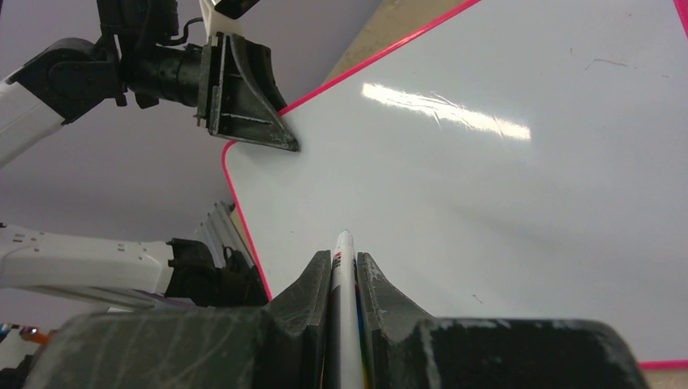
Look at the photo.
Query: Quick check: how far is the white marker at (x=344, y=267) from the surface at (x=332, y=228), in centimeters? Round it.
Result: 24
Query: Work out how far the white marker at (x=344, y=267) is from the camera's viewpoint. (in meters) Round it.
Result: 0.12
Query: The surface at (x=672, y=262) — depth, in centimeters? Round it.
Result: 22
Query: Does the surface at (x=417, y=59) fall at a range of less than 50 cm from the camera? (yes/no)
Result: Yes.
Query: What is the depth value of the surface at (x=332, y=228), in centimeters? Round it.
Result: 36
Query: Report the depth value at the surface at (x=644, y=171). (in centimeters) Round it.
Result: 22
